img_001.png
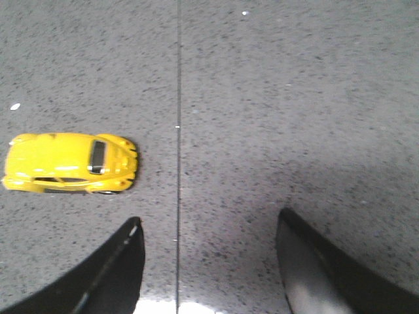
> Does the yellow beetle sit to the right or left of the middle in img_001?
left
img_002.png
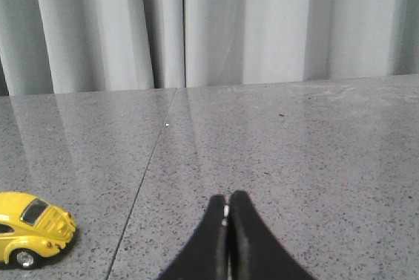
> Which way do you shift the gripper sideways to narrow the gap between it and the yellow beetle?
left
